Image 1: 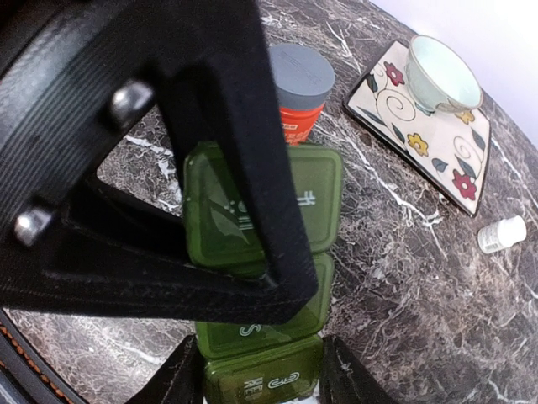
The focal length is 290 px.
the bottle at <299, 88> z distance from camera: 6.5 in
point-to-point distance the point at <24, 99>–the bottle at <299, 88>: 6.4 in
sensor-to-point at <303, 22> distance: 14.2 in
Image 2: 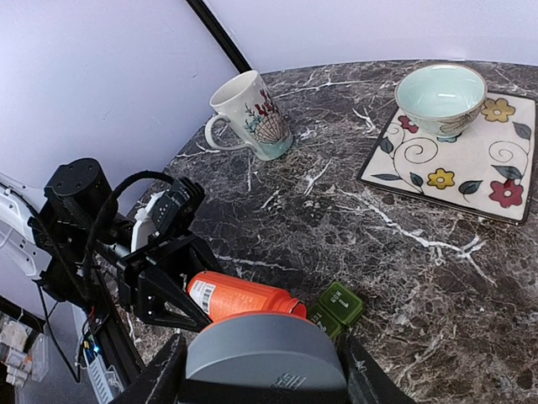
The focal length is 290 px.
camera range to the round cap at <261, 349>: 2.5 in
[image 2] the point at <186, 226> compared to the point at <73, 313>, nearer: the point at <186, 226>
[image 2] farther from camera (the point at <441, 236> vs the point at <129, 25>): the point at <129, 25>
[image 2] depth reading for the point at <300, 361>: 2.6 in
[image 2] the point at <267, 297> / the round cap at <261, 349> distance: 6.2 in
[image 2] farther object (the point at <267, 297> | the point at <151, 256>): the point at <151, 256>
